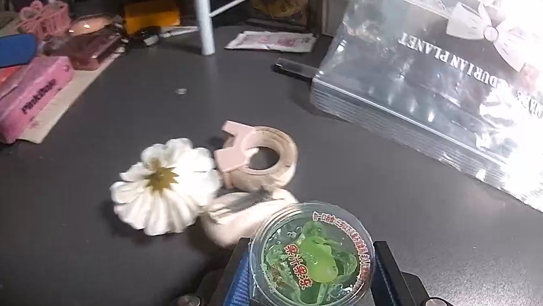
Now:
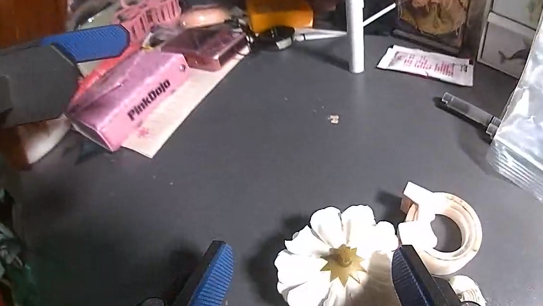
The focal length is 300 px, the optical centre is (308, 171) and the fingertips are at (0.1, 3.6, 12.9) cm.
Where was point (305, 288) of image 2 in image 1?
[134, 205]
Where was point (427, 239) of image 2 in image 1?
[240, 159]
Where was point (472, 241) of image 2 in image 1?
[285, 159]
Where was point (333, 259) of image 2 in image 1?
[152, 177]
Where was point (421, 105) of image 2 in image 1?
[260, 72]
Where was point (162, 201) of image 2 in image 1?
[44, 174]
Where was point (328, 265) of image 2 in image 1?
[150, 182]
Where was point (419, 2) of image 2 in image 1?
out of view
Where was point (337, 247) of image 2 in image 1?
[157, 169]
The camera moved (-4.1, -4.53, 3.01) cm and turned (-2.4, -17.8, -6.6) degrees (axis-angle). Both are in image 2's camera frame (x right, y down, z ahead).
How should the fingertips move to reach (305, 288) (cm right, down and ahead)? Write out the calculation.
In image 1: (134, 205)
Lens distortion: noticeable, but triangulation still works here
Corrected for the turn = (134, 205) rotated by (2.4, 17.8, 6.6) degrees = (241, 176)
Shift in y = 176 - 288 = -112 px
Pixels from centre = 176 - 171 = 5 px
Depth = (focal length * move down - pixels from centre * move ahead) / shift = (300 * (-4.53) - 5 * 3.01) / (-112) = (-1359 - 15.05) / (-112) = -1374.05 / (-112) = 12.3 cm
Right of the camera ~ -0.1 cm
Down from the camera ~ 5.1 cm
Offset = (right, down, depth) - fingertips = (-0.1, 5.1, 12.3) - (0.1, 3.6, 12.9) = (-0.2, 1.5, -0.6) cm
Would the fingertips close on that exact spot? maybe
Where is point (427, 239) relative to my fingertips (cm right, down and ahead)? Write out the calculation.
In image 1: (240, 159)
Lens distortion: small
Corrected for the turn = (240, 159) rotated by (2.4, 17.8, 6.6) degrees = (337, 144)
Shift in y = 144 - 239 = -95 px
Pixels from centre = 144 - 171 = -27 px
Depth = (focal length * move down - pixels from centre * move ahead) / shift = (300 * (-4.53) - (-27) * 3.01) / (-95) = (-1359 - (-81.27)) / (-95) = -1277.73 / (-95) = 13.4 cm
Right of the camera ~ 5.8 cm
Down from the camera ~ 3.3 cm
Offset = (right, down, depth) - fingertips = (5.8, 3.3, 13.4) - (0.1, 3.6, 12.9) = (5.7, -0.3, 0.5) cm
Would the fingertips close on that exact spot? no
